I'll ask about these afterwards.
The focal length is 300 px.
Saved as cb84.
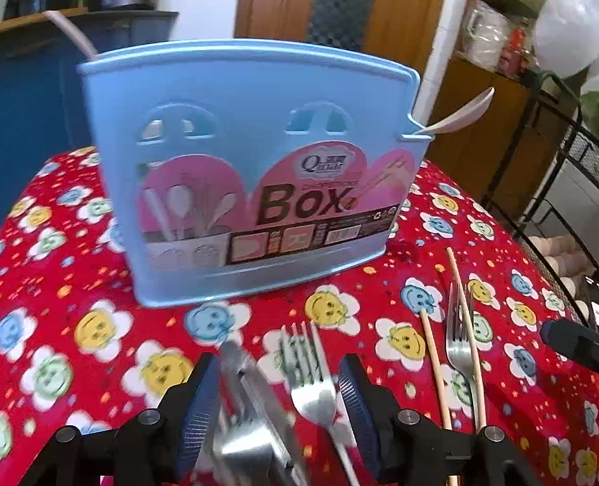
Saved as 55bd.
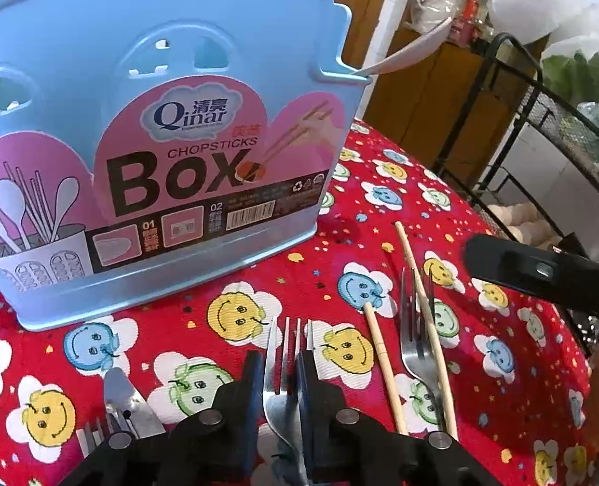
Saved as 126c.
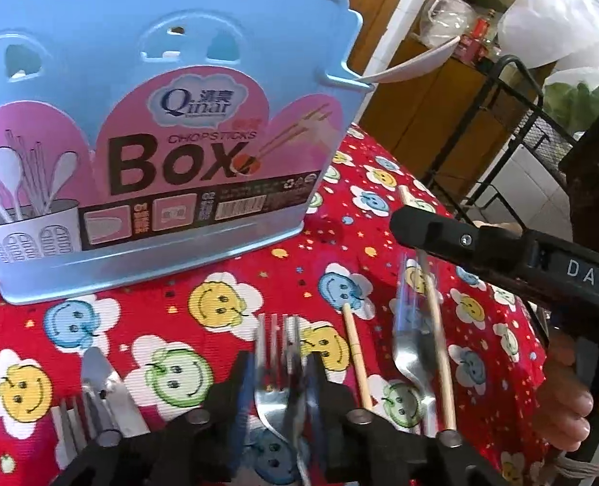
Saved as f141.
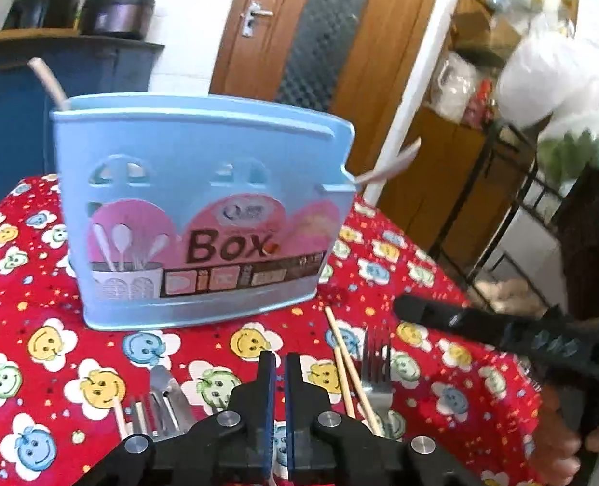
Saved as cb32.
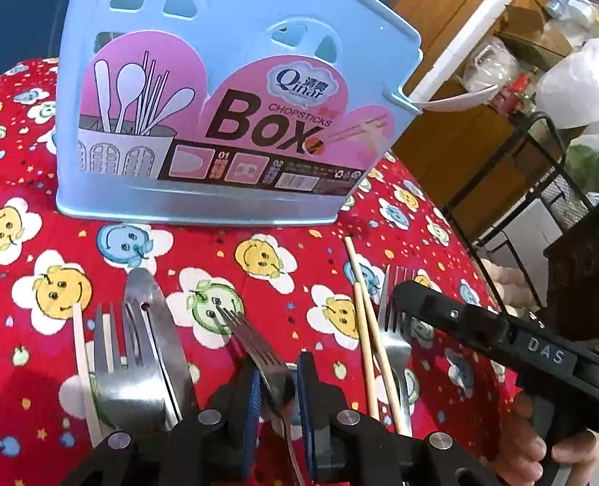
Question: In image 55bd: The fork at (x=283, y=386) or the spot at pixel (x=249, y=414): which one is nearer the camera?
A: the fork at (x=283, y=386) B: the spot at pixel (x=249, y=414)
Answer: B

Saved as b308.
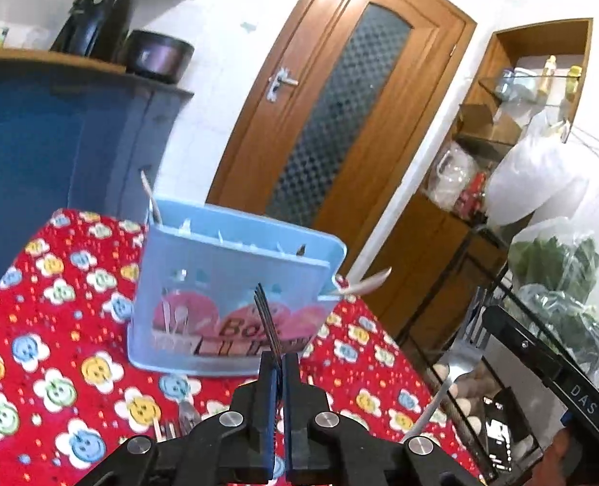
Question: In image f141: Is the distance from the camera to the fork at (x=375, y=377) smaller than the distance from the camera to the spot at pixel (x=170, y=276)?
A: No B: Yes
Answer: A

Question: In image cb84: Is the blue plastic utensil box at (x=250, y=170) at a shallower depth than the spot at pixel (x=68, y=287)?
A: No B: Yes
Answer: B

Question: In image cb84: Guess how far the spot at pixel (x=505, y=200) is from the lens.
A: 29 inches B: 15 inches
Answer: A

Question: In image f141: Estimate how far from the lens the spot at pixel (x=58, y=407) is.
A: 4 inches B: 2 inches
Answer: A

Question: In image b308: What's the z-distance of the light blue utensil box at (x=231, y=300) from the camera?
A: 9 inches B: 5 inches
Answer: A

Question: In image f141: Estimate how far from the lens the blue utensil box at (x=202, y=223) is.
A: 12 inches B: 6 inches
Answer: B

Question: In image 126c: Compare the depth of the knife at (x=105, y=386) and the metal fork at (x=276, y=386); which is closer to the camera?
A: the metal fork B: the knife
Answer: B

